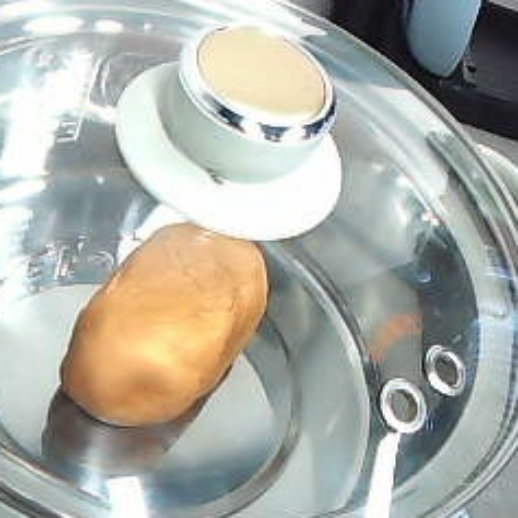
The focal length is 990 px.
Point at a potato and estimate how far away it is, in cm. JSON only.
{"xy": [173, 318], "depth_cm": 33.6}
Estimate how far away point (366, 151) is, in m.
0.40
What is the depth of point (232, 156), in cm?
27.3
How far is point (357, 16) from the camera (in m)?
0.59
